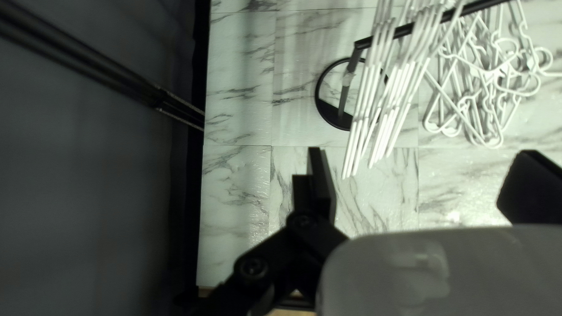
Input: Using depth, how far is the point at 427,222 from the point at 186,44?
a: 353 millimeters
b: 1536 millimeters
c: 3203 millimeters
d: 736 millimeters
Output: d
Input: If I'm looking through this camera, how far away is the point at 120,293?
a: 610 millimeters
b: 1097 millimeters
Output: a
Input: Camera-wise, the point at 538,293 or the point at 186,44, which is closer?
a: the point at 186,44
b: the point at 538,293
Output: b
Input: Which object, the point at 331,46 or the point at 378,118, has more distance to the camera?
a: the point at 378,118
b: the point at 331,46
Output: b
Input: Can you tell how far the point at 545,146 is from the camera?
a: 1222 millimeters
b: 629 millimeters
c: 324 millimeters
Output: b
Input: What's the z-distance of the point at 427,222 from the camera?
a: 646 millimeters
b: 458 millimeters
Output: a
